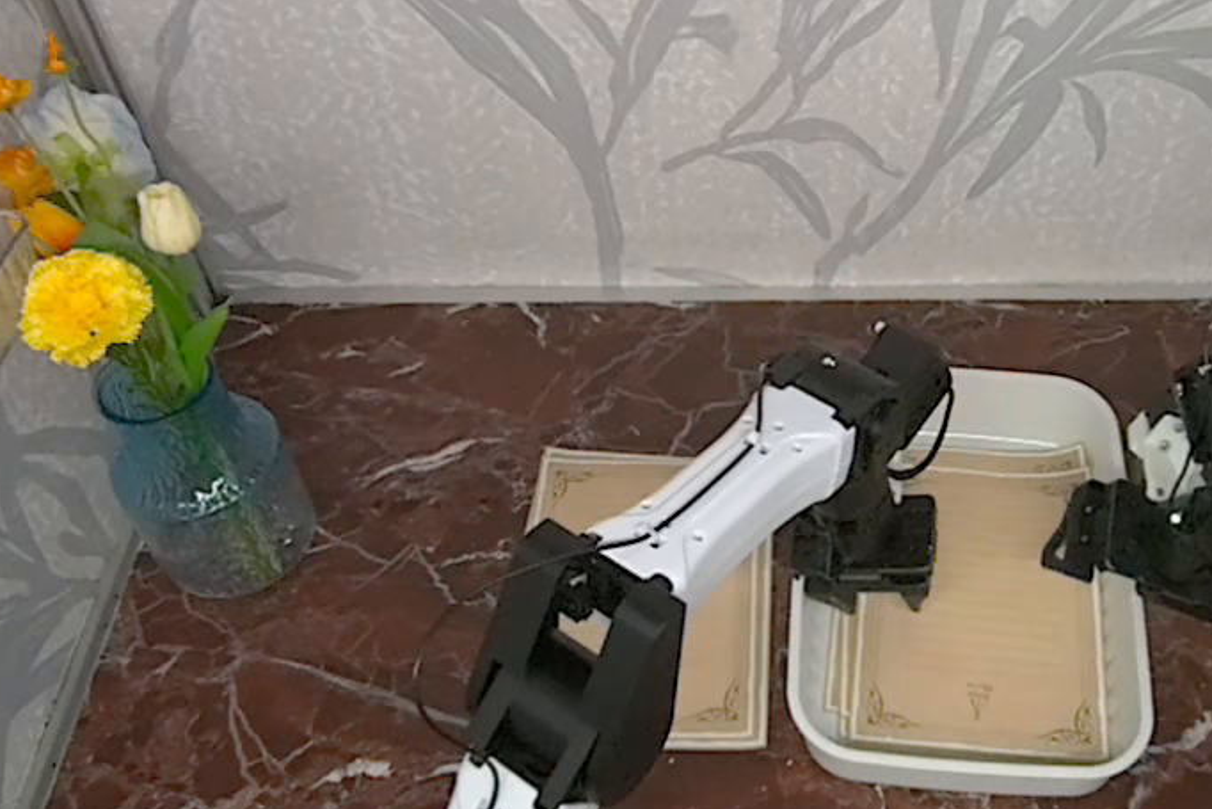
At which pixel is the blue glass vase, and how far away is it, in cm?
(212, 496), 94.6 cm
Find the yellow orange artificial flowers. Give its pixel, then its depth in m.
(112, 283), 0.790 m
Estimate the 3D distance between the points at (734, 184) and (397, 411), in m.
0.362
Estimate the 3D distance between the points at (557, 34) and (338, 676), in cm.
53.4
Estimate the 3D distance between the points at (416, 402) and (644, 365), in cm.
20.4
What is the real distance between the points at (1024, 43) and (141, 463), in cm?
75.5
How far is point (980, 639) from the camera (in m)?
0.990
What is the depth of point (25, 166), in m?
0.951
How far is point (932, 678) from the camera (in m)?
0.971
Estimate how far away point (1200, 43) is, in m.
1.075
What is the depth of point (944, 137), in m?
1.145
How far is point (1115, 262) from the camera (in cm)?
125.3
